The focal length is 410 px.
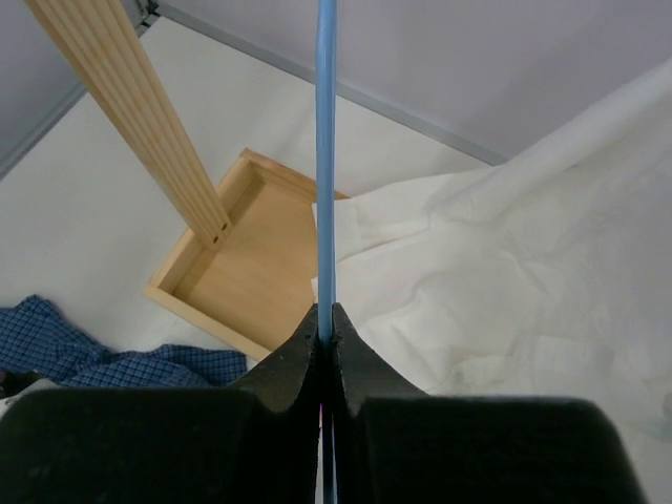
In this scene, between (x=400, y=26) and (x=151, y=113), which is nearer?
(x=151, y=113)

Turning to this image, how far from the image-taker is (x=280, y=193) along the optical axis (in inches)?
23.41

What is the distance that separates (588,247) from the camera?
36.0cm

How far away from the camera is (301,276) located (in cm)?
55.2

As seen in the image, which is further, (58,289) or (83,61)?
(58,289)

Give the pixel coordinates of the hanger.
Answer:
(327, 158)

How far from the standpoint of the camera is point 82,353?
0.489m

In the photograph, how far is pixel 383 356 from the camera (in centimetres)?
46.6

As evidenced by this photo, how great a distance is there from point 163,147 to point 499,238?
346mm

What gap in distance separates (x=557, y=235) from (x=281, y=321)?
0.331 meters

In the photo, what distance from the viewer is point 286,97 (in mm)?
663

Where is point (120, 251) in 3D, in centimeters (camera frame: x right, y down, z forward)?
(-29.7, -0.6, 56.3)

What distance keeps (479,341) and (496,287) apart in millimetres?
68

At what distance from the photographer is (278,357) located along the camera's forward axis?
9.4 centimetres

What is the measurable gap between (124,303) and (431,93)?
0.524 metres

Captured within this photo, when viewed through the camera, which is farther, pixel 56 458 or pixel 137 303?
pixel 137 303

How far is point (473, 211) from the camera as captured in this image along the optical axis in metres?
0.425

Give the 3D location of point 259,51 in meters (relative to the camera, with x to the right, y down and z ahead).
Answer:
(-0.130, -0.349, 0.700)
